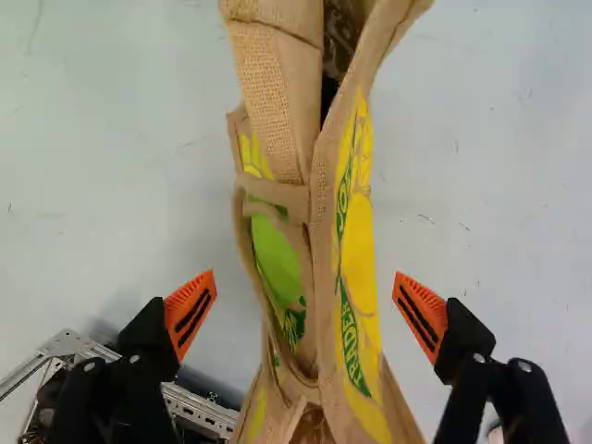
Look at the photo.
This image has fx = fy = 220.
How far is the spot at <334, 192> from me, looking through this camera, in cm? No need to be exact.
13 cm

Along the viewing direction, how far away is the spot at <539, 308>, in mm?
513 mm

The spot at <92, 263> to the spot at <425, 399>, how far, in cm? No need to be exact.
85 cm

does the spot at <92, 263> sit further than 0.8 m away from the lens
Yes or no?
no

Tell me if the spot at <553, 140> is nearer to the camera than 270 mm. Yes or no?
no

